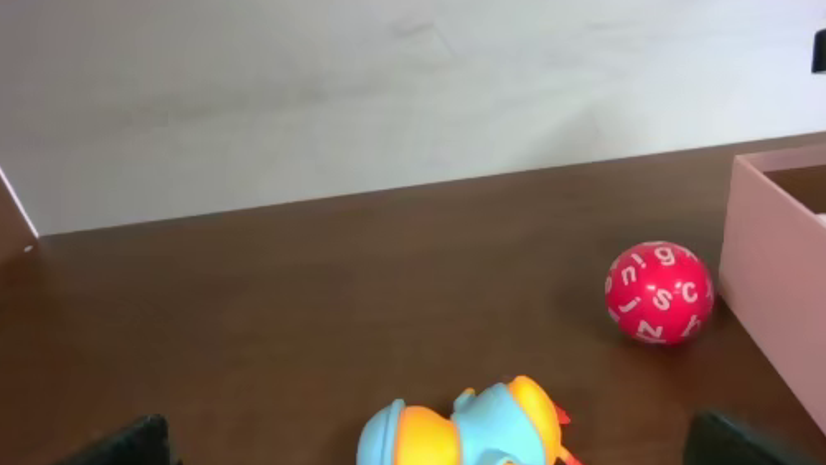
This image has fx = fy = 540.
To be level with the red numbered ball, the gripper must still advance 207 millimetres.
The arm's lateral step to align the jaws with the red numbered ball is 133 millimetres right.
